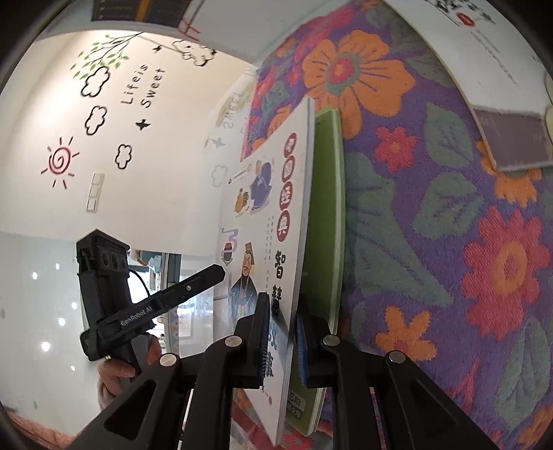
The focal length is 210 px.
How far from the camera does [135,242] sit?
112.0 centimetres

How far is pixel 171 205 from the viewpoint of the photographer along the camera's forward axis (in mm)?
1227

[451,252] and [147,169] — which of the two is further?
[147,169]

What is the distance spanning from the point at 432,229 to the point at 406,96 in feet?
0.258

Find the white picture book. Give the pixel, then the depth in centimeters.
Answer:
(276, 242), 13.7 centimeters

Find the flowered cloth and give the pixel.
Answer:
(431, 225)

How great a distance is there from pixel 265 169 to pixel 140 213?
1288 mm

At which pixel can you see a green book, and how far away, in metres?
[325,221], 0.123 metres

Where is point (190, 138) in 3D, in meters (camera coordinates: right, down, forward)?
(-0.599, -0.722, 1.246)

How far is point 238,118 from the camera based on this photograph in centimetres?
33.0

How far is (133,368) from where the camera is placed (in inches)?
6.12

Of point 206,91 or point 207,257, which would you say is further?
point 206,91

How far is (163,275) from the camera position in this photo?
1376 mm

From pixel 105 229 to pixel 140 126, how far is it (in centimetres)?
73.4

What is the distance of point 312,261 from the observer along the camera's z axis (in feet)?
0.423

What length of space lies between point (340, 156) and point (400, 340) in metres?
0.108

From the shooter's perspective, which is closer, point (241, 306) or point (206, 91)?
point (241, 306)

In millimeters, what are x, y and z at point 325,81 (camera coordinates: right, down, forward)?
(41, -136, 138)

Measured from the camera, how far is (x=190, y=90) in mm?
1209

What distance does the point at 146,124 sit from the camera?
1.094 metres
